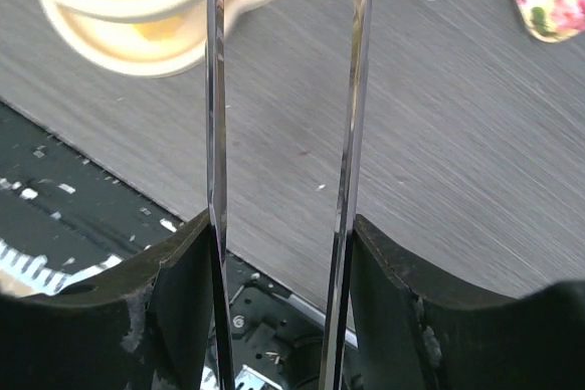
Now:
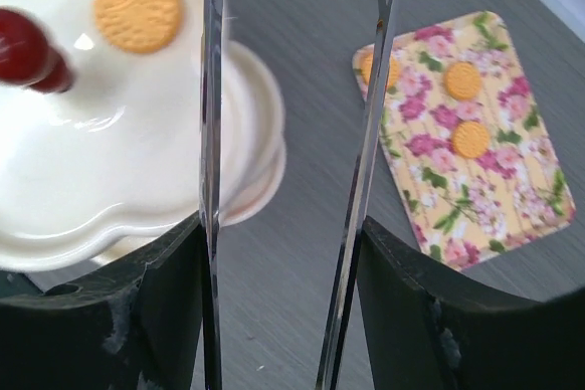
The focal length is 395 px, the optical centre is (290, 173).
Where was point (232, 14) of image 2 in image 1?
out of view
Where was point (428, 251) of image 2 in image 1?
[528, 18]
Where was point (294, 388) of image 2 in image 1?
[364, 208]
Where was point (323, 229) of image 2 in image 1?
[383, 1]
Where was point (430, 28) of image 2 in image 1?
out of view
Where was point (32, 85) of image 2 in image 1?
out of view
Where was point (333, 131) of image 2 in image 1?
out of view
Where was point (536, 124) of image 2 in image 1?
out of view
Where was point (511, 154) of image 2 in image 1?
out of view
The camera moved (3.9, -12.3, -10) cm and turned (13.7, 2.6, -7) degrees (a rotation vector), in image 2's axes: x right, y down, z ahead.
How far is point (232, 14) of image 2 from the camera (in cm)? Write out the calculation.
Match in image 1: out of view, so can't triangulate
Estimated depth ~ 48.3 cm
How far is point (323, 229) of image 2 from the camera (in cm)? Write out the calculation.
Match in image 1: (383, 1)
Lens distortion: small
Without the rotation = (383, 1) rotated by (-13.7, -2.6, 7) degrees = (372, 116)
Disparity in y = 116 - 229 = -113 px
Pixels from centre = 116 - 173 = -57 px
Depth = (focal length * move down - pixels from centre * move ahead) / disparity = (395 * (-12.3) - (-57) * (-10)) / (-113) = (-4858.5 - 570) / (-113) = -5428.5 / (-113) = 48.0 cm
